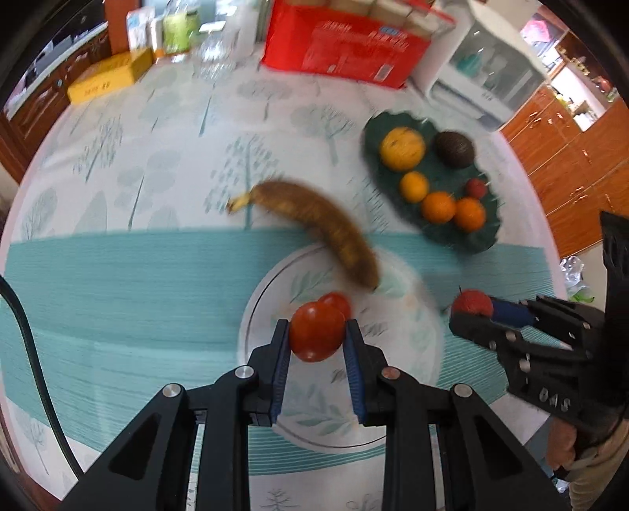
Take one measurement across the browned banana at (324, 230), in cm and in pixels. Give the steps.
Actual size ≈ 12.9 cm
Endpoints: (251, 189), (375, 259)
Apparent size = √((375 - 251)² + (259 - 189)²) = 142 px
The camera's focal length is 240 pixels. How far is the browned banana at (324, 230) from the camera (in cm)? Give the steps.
Depth = focal length × actual size / apparent size = 240 × 12.9 / 142 = 21.8 cm
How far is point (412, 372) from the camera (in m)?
0.211
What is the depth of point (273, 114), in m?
0.278
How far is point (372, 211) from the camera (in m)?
0.259
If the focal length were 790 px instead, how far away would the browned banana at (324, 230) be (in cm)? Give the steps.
Depth = focal length × actual size / apparent size = 790 × 12.9 / 142 = 71.8 cm
